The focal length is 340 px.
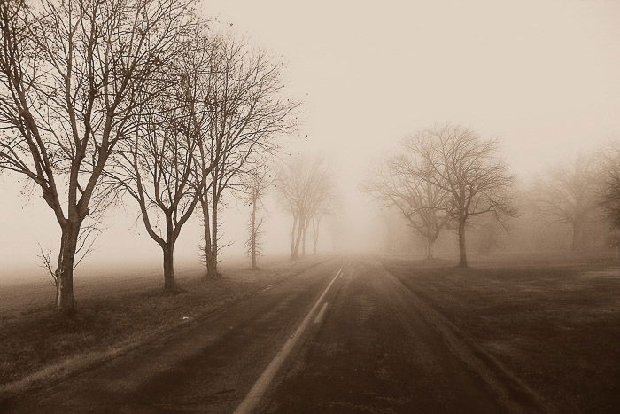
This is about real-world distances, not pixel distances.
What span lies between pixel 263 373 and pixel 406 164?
30.3 metres

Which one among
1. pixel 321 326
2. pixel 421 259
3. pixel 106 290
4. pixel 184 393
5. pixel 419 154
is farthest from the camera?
pixel 421 259

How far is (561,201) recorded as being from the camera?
4941cm

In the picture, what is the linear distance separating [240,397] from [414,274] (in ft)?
69.7

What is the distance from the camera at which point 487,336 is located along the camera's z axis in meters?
8.36

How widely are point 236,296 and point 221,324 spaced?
5.03 m

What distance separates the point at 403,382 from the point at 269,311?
21.6 ft

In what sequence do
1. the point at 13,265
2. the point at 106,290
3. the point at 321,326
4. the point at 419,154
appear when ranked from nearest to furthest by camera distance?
the point at 321,326 < the point at 106,290 < the point at 419,154 < the point at 13,265

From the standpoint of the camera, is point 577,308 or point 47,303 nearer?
point 577,308

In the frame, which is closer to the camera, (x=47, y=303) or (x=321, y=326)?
(x=321, y=326)

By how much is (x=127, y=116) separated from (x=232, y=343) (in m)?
7.19

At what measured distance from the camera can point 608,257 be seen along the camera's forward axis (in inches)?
1453

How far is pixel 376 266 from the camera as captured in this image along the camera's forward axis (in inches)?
1298

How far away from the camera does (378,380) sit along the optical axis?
5586 mm

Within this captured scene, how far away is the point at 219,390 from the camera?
5.18m

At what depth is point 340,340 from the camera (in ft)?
26.0

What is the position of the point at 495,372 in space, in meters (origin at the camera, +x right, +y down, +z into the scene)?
(3.18, 2.84, 5.89)

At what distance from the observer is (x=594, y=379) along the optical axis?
5.61m

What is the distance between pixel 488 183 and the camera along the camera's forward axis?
26672 mm

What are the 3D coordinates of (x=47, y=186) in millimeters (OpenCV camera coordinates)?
(-7757, -602, 10156)

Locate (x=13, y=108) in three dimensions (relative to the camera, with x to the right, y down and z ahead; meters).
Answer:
(-7.67, -2.55, 8.91)

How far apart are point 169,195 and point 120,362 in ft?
33.8

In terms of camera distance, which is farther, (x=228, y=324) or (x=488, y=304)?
(x=488, y=304)
